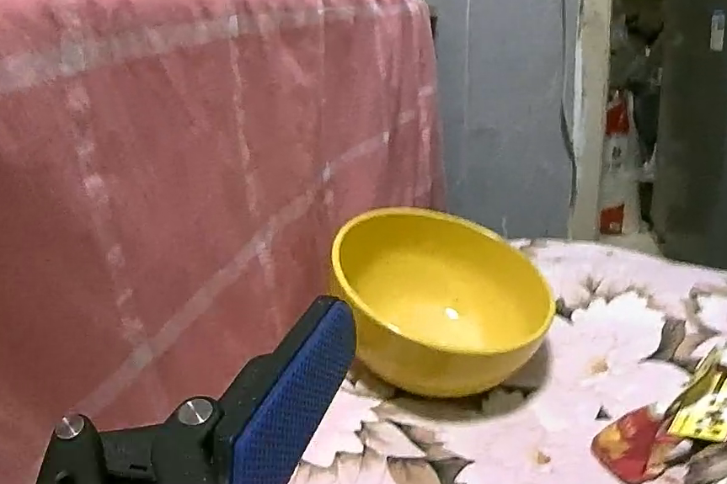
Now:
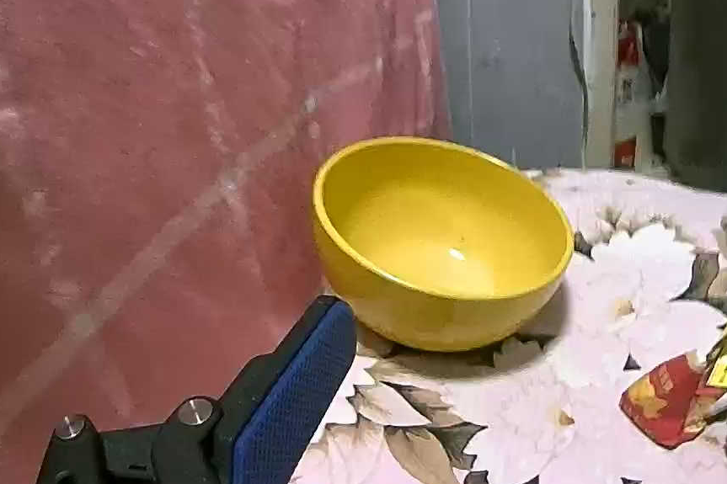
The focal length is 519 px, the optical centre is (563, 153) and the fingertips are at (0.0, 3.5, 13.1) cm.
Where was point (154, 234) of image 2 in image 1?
[201, 284]
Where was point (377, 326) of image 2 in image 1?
[381, 372]
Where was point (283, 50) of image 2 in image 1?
[307, 127]
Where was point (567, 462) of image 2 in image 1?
out of view
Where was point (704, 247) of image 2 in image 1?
[673, 314]
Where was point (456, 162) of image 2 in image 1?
[452, 233]
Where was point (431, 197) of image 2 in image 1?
[430, 263]
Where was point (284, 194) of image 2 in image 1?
[303, 252]
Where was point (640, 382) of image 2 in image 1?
[608, 429]
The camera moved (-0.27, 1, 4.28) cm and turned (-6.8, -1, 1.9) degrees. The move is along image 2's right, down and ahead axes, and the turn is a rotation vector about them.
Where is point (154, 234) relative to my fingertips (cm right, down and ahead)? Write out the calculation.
Same point in image 1: (201, 284)
Lens distortion: too large to triangulate
Depth by eye ≈ 14.0 cm
Right of the camera ≈ -14.5 cm
Down from the camera ≈ 2.9 cm
From the fingertips = (right, down, depth) - fingertips = (-14.5, 2.9, 14.0) - (0.0, 3.5, 13.1) = (-14.5, -0.6, 0.9) cm
Would the fingertips close on that exact spot? no
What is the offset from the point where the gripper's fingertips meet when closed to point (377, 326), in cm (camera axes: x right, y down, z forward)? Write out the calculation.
Same point in image 1: (381, 372)
Lens distortion: too large to triangulate
Depth by eye ≈ 22.2 cm
Right of the camera ≈ -8.7 cm
Down from the camera ≈ 8.1 cm
From the fingertips = (right, down, depth) - fingertips = (-8.7, 8.1, 22.2) - (0.0, 3.5, 13.1) = (-8.7, 4.6, 9.1) cm
Would the fingertips close on that exact spot? no
